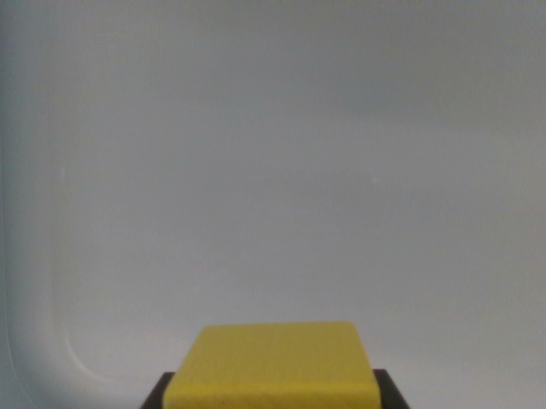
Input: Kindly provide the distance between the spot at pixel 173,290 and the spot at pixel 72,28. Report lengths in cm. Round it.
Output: approx 21 centimetres
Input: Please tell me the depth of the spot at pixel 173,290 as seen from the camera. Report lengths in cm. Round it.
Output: Maybe 41 centimetres.
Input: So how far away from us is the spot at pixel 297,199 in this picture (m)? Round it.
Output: About 0.39 metres.
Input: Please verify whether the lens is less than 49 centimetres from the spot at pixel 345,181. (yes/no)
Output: Yes
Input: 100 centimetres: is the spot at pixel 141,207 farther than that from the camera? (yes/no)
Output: No
